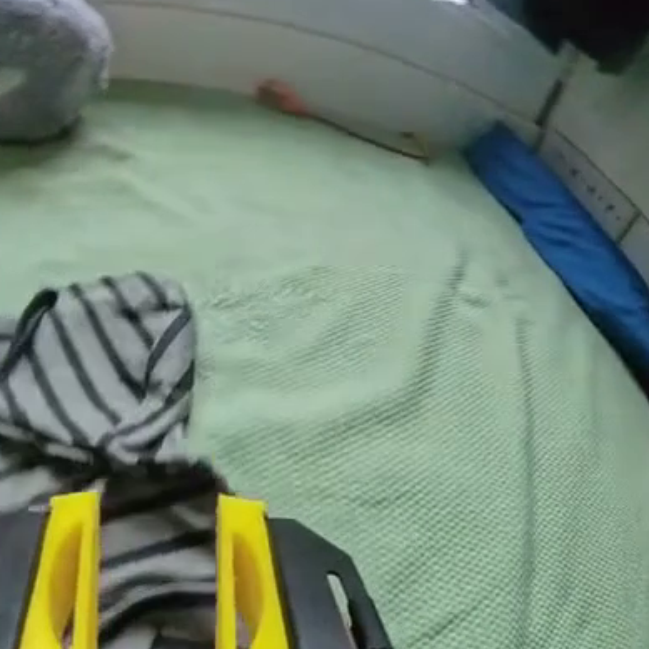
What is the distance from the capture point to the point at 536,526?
434 millimetres

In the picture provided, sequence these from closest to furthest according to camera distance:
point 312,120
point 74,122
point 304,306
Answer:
point 304,306 < point 74,122 < point 312,120

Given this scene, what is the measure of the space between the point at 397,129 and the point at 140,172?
0.768 m

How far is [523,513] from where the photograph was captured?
0.436m

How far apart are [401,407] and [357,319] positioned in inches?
5.03

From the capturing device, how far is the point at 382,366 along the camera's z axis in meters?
0.508

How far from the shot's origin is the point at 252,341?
1.544 ft

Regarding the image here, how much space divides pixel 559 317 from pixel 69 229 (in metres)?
0.755

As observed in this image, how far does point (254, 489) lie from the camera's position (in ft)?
1.095

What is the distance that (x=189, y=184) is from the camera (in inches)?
27.32

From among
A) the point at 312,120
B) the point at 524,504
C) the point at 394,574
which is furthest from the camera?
the point at 312,120

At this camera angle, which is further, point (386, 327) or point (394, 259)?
point (394, 259)

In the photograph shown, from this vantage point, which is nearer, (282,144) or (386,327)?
(386,327)

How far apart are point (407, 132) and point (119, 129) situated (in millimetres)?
734

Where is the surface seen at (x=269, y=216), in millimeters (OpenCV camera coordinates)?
(-71, -154, 681)

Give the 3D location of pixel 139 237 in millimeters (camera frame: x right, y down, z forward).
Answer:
(-216, -116, 557)

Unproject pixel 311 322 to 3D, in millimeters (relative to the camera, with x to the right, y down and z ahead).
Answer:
(-14, -2, 523)

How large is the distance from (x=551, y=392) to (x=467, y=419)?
7.45 inches

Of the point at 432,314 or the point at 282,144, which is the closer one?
the point at 432,314

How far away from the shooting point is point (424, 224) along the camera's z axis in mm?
838

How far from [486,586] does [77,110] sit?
901mm

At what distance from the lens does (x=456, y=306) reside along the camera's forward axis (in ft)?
2.192

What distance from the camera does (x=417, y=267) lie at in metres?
0.707
